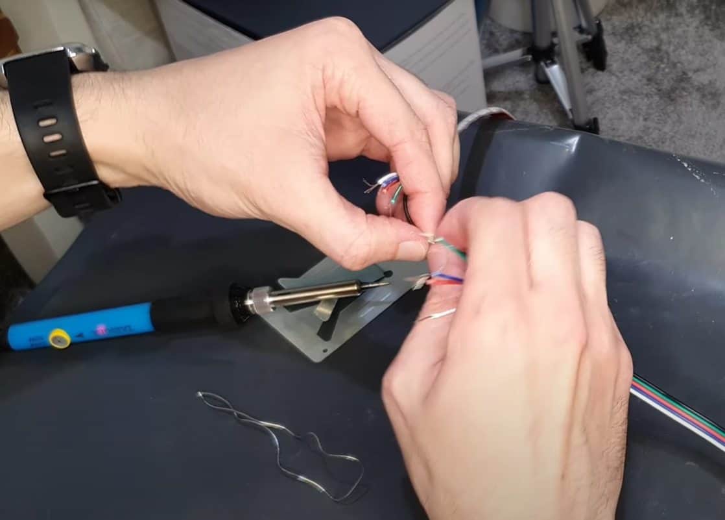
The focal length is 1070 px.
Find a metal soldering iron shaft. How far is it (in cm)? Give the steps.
Pixel: (304, 295)
Edges: (244, 303), (388, 284)
Apparent span = sqrt((388 - 244)**2 + (303 - 284)**2) = 145 px
Actual span ~ 7.1 cm
Depth = focal length * actual span / apparent span = 1070 * 7.1 / 145 = 52.4 cm
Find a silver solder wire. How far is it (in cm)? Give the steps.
Pixel: (276, 445)
Edges: (196, 392), (356, 488)
Apparent span = sqrt((356 - 196)**2 + (488 - 392)**2) = 187 px
Actual span ~ 8.7 cm
Depth = focal length * actual span / apparent span = 1070 * 8.7 / 187 = 49.8 cm
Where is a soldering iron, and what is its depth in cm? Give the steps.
Pixel: (174, 315)
Edges: (6, 338), (386, 283)
Apparent span = sqrt((386 - 6)**2 + (338 - 283)**2) = 384 px
Actual span ~ 19.4 cm
Depth = focal length * actual span / apparent span = 1070 * 19.4 / 384 = 54.1 cm
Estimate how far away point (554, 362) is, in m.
0.406
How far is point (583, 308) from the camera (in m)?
0.417
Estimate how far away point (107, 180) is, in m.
0.531
